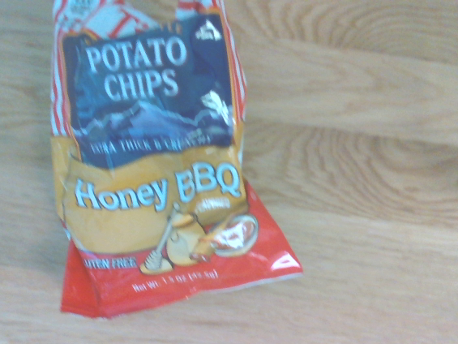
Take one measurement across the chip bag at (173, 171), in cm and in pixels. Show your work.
True span ≈ 13.4 cm
Opposite edges: (164, 24), (182, 298)
Span in pixels = sqrt((182 - 164)^2 + (298 - 24)^2) = 275 px
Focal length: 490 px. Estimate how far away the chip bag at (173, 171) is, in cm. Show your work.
Distance = focal length * true span / span in pixels = 490 * 13.4 / 275 = 23.9 cm
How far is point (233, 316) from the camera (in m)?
0.271
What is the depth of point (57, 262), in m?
0.264
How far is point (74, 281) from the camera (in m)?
0.242
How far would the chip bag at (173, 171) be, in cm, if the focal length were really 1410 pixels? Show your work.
Distance = focal length * true span / span in pixels = 1410 * 13.4 / 275 = 68.7 cm
